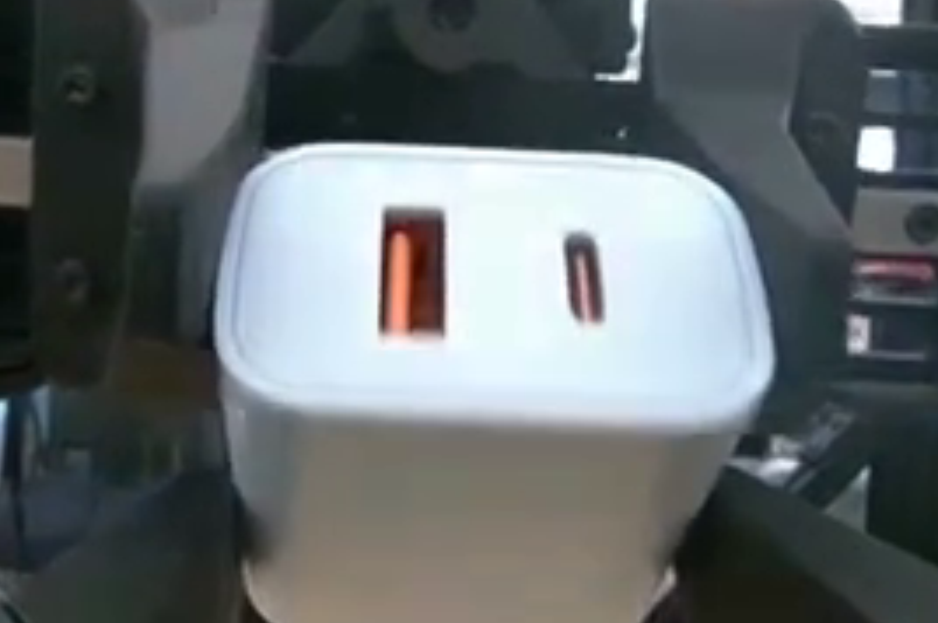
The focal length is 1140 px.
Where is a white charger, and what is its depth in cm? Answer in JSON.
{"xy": [488, 397], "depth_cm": 8.2}
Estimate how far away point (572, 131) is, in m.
0.15
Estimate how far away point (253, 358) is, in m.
0.08
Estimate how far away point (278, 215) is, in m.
0.09
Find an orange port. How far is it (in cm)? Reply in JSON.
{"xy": [414, 278], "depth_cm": 9.0}
